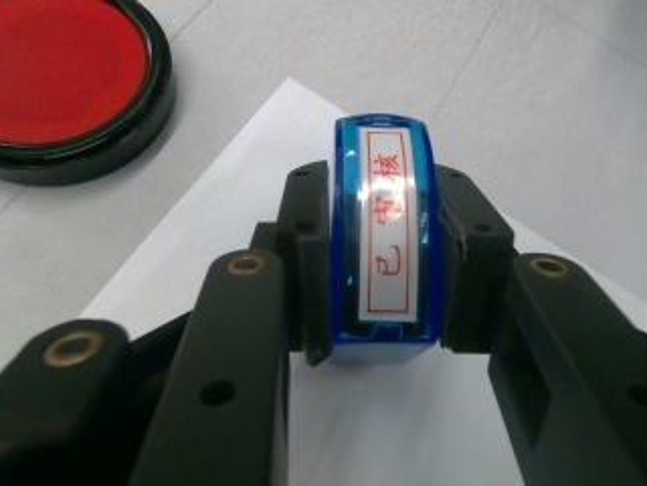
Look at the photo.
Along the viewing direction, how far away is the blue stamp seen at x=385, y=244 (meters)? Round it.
0.09 meters
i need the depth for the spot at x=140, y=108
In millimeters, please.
127 millimeters
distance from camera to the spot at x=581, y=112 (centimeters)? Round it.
17 centimeters
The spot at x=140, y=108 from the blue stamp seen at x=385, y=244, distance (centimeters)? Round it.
8 centimeters
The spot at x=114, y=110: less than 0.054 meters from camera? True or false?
false
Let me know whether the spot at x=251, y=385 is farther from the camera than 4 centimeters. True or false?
true
